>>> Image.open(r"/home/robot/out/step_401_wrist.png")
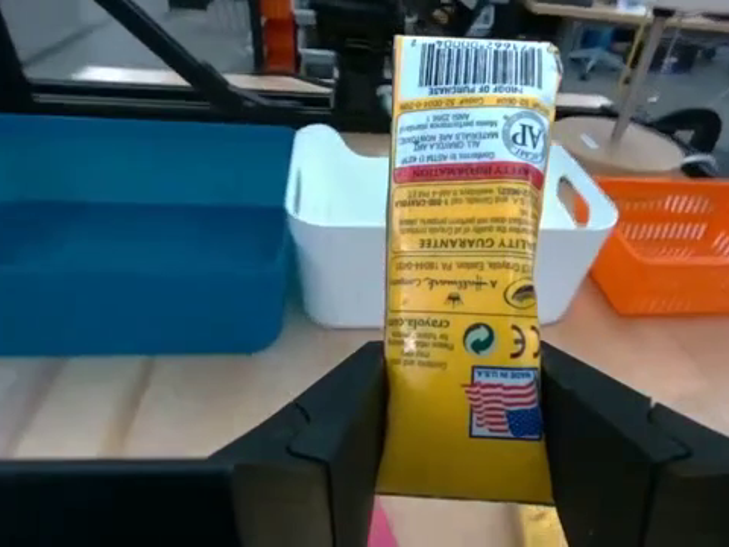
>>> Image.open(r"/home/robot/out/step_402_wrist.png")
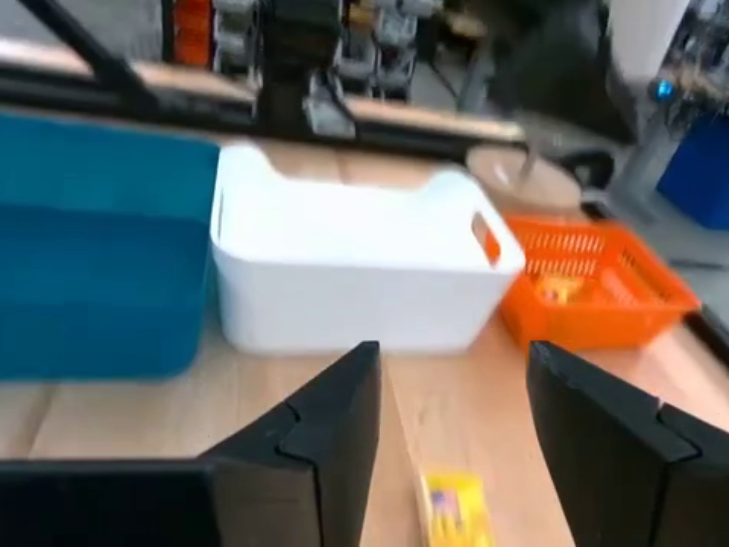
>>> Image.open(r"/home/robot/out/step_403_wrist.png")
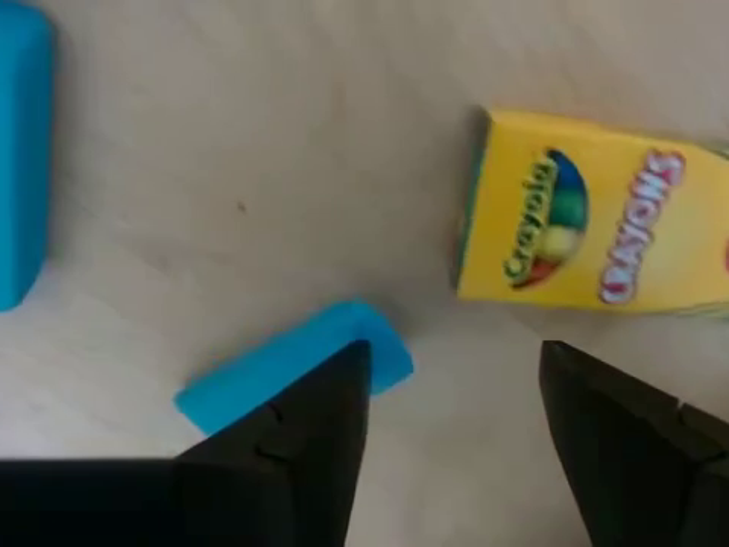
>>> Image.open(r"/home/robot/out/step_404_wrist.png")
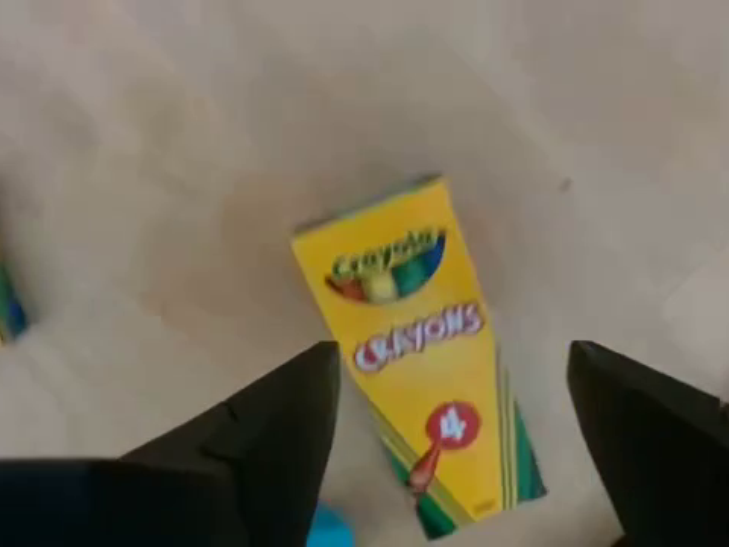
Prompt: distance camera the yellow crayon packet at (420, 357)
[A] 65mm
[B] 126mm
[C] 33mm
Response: B

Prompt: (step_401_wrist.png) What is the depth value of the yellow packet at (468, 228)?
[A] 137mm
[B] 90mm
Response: B

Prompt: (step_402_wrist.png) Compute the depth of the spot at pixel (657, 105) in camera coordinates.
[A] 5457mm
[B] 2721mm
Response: B

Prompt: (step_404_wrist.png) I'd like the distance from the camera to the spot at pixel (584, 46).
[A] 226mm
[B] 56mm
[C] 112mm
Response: C

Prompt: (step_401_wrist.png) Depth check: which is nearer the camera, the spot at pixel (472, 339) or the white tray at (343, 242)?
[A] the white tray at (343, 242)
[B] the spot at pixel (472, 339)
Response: B

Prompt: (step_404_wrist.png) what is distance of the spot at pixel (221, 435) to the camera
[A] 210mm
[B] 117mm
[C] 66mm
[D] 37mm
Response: C

